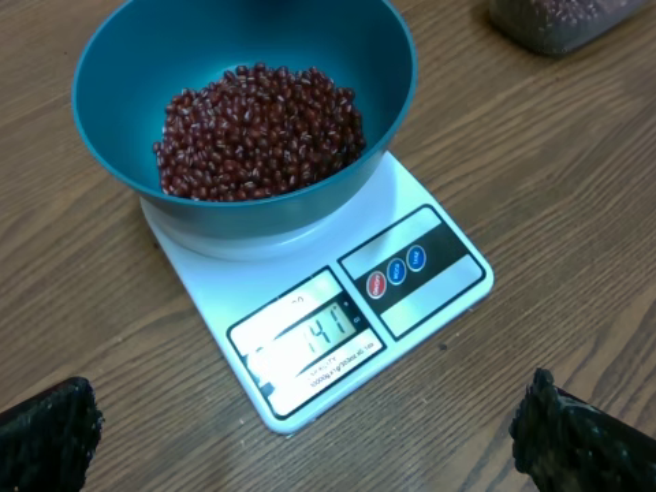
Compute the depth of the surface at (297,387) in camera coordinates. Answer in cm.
22.7 centimeters

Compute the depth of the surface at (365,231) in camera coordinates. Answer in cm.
26.2 centimeters

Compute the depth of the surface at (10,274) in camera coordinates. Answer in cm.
27.7 centimeters

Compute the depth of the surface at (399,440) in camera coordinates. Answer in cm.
23.1 centimeters

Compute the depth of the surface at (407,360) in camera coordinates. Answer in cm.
25.0 centimeters

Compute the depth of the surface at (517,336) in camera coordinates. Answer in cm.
25.6 centimeters

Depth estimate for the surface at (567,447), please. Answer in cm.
8.2 centimeters

